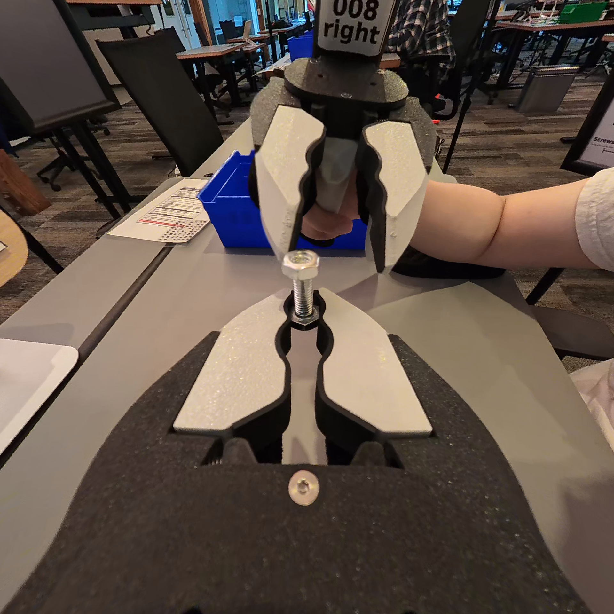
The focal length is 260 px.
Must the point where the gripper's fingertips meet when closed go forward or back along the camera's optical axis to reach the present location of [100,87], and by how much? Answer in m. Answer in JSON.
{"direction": "forward", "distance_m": 0.534}

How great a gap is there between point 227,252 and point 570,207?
1.541 ft

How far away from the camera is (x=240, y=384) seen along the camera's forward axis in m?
0.074

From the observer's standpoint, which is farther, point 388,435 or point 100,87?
point 100,87

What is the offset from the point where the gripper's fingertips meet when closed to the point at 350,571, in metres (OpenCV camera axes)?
(0.008, 0.049, -0.105)

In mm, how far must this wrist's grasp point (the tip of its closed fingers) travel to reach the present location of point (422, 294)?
289

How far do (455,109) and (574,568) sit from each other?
7.826 feet

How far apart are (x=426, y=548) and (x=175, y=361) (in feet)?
1.117

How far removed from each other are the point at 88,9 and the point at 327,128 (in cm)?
259.7

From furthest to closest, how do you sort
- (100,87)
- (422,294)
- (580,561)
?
(100,87) > (422,294) > (580,561)

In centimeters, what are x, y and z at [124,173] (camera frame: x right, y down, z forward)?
(-196.9, -143.8, 278.0)

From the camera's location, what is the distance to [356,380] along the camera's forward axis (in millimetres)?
77

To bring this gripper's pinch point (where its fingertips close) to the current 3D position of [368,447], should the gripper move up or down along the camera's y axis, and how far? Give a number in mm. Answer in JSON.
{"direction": "down", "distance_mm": 40}

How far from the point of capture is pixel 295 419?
0.885 ft

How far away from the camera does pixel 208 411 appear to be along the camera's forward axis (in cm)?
6.7

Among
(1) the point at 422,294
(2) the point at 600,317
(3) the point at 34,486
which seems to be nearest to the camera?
(3) the point at 34,486

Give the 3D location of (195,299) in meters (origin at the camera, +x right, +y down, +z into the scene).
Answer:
(-0.172, -0.011, 0.397)

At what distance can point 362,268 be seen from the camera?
0.422 meters

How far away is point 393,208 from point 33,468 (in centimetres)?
39.2

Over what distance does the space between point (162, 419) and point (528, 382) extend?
35.7 centimetres

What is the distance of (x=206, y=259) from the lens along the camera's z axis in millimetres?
465

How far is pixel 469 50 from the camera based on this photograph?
1.585 m

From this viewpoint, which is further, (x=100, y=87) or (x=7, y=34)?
(x=100, y=87)

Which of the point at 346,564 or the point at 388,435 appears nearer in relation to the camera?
the point at 346,564

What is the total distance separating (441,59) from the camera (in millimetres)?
1551

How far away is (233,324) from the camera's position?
3.91 inches

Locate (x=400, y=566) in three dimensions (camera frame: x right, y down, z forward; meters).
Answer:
(0.015, 0.041, 0.041)
